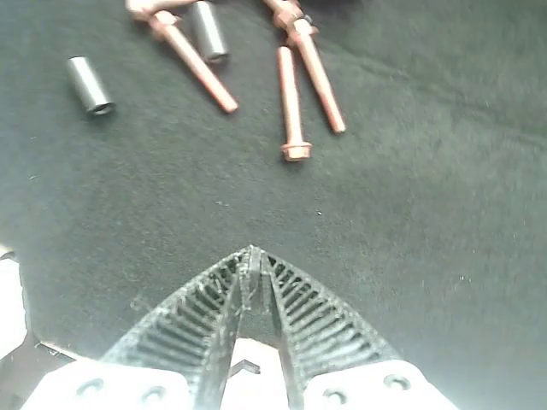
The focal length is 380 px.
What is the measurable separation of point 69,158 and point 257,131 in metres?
0.127

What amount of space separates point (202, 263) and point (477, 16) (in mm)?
248

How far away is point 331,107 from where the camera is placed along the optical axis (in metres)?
0.254

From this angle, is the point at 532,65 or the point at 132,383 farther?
the point at 532,65

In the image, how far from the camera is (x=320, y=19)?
25.5cm

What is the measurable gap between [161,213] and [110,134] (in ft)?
0.205

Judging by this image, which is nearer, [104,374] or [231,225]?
[104,374]

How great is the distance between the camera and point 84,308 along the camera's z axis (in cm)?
26.5

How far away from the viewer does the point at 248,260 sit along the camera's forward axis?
127 millimetres

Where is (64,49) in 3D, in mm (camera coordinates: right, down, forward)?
(-144, -102, 252)

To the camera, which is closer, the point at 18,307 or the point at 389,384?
the point at 389,384

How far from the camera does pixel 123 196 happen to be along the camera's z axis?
0.856 ft

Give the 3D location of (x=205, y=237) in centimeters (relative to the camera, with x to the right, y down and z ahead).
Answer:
(-5.4, 2.2, 26.3)

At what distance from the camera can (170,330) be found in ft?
0.306

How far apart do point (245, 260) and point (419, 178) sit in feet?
0.572

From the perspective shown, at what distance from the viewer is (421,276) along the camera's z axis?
266 mm

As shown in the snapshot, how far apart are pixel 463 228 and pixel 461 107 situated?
0.082 meters

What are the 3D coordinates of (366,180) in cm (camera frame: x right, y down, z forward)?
(5.6, -1.7, 26.2)

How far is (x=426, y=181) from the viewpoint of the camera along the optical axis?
0.263 metres

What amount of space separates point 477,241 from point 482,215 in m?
0.018

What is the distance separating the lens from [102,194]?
26.0 cm
